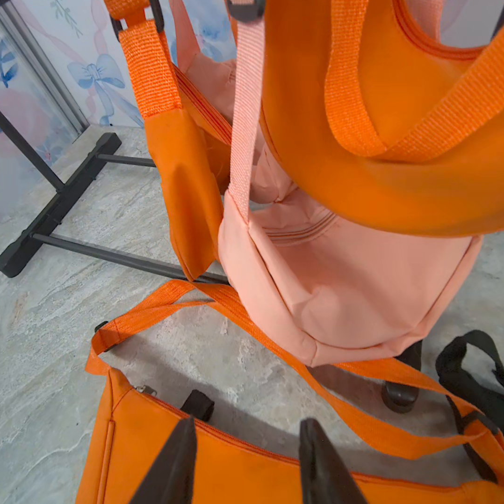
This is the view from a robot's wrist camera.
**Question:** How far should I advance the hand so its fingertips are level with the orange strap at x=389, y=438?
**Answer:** Roughly 4.0 inches.

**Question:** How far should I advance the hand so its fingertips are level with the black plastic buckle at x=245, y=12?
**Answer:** Roughly 3.7 inches.

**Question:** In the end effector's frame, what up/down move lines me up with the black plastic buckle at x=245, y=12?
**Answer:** 4.5 inches up.

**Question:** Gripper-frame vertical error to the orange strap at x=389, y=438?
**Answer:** 5.7 inches down.

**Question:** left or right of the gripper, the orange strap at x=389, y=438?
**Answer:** Right.

